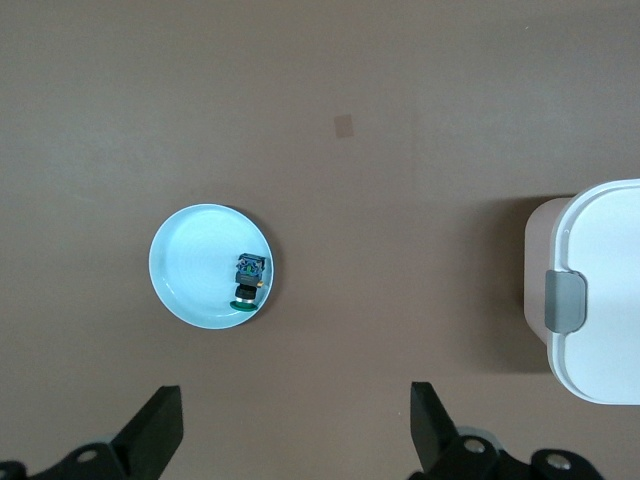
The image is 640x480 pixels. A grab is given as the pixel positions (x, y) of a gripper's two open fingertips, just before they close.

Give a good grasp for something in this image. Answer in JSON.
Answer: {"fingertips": [[235, 259], [281, 277]]}

